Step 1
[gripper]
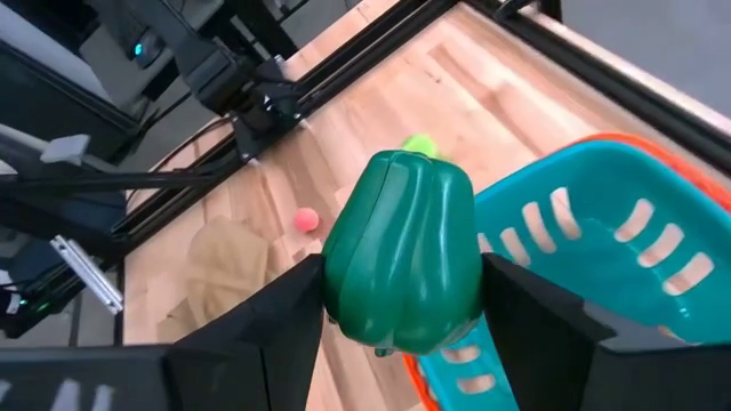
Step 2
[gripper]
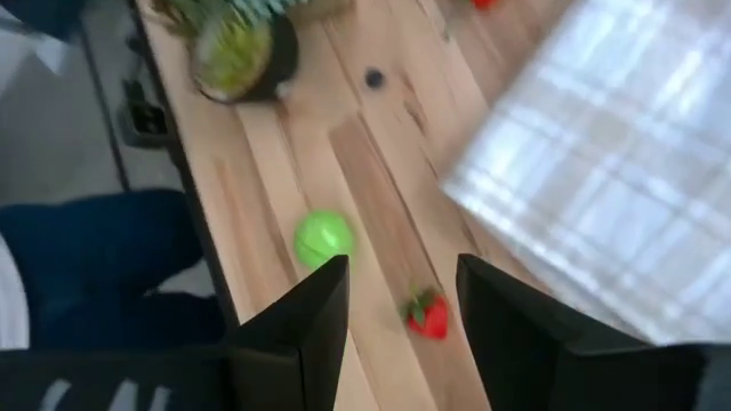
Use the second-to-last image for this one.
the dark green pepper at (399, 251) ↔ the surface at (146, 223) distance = 69.9 centimeters
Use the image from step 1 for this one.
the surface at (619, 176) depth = 28.8 centimeters
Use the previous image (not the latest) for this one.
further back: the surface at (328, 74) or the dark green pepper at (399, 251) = the surface at (328, 74)
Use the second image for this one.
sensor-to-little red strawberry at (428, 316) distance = 26.3 centimeters
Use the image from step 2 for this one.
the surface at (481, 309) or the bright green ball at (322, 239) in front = the surface at (481, 309)
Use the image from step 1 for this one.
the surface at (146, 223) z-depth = 65.9 centimeters
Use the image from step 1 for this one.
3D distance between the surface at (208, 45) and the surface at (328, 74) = 19.6 centimeters
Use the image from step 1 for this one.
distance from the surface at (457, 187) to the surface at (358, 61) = 55.5 centimeters
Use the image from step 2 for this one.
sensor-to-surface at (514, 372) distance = 7.2 centimeters
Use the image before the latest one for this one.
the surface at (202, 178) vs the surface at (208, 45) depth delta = 11.6 centimeters
